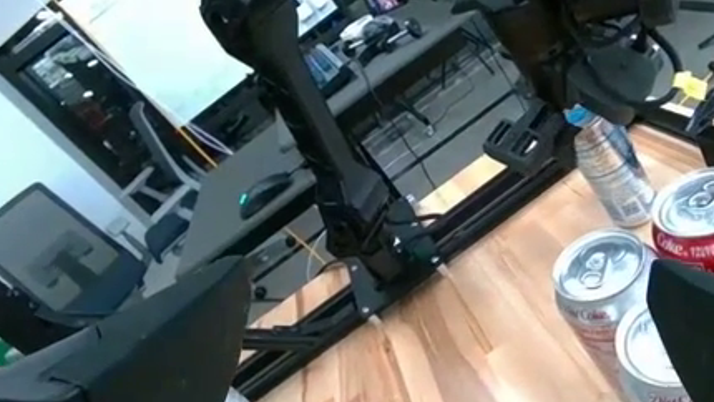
Prompt: Between point column 618, row 72 and point column 261, row 196, which is at greater depth?
Response: Point column 261, row 196

Prompt: Which one's further back, point column 53, row 258 or point column 429, row 339?
Response: Point column 53, row 258

Prompt: Point column 686, row 291 or point column 291, row 245: which one is nearer the camera?
Response: Point column 686, row 291

Prompt: Measure how far point column 429, row 339 and point column 30, row 291 are from each other.
Response: 2.982 m

Prompt: So how far away from us is point column 30, row 291 in this picture?
Response: 2.980 m

Prompt: What's the length of the vector from point column 686, row 291 to point column 291, row 245?
Response: 3.181 m

